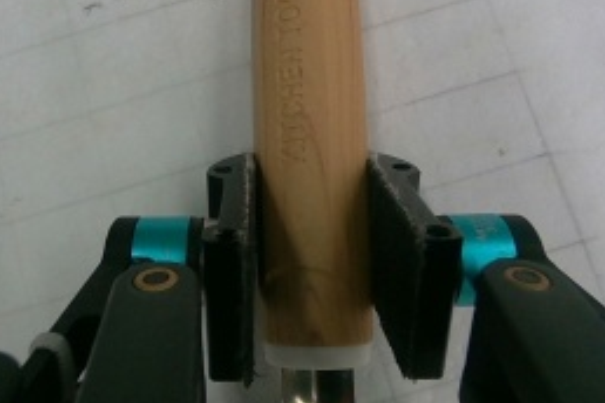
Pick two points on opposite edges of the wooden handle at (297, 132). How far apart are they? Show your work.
Actual span ~ 1.8 cm
Opposite edges: (256, 134), (363, 131)
Span in pixels = sqrt((363 - 256)**2 + (134 - 131)**2) = 107 px
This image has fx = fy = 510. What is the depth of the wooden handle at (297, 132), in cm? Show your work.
Distance = focal length * actual span / span in pixels = 510 * 1.8 / 107 = 8.6 cm
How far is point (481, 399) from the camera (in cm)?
6.8
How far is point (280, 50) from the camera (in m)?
0.088
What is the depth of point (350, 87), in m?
0.087
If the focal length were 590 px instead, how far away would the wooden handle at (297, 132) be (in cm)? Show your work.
Distance = focal length * actual span / span in pixels = 590 * 1.8 / 107 = 9.9 cm
